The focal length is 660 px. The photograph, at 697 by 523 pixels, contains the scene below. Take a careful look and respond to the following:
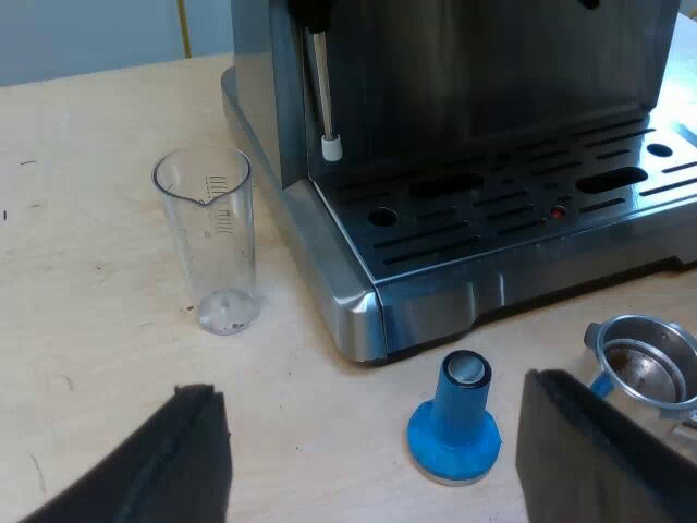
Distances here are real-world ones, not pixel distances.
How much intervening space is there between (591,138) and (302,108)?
22.4 centimetres

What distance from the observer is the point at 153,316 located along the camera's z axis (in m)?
0.44

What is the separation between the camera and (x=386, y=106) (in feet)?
1.46

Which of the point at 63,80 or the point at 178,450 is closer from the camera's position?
the point at 178,450

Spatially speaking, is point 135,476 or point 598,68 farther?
point 598,68

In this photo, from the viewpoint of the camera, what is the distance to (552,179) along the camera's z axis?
46.1 centimetres

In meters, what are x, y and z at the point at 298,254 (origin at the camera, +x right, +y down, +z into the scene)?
(-0.039, -0.016, 0.440)

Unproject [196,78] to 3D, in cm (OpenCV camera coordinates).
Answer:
(-16.2, -20.1, 67.0)

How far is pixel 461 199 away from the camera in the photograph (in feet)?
1.45

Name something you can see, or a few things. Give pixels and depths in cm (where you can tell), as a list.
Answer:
- round metal holder [645, 365]: 36.0 cm
- clear cylindrical measuring glass [212, 240]
- pale wooden table [87, 327]: 43.0 cm
- stainless-steel espresso machine [490, 217]: 43.0 cm

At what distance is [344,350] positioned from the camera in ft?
1.29

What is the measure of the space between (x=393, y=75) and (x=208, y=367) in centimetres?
22.1

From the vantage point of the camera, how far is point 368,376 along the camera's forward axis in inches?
15.97

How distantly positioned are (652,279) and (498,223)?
0.436 ft

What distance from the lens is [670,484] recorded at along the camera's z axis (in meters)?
0.08

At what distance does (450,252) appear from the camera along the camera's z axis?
40.6 cm

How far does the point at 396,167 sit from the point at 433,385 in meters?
0.16

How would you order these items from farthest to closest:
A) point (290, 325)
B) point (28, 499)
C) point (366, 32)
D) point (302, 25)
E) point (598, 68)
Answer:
1. point (598, 68)
2. point (290, 325)
3. point (366, 32)
4. point (302, 25)
5. point (28, 499)
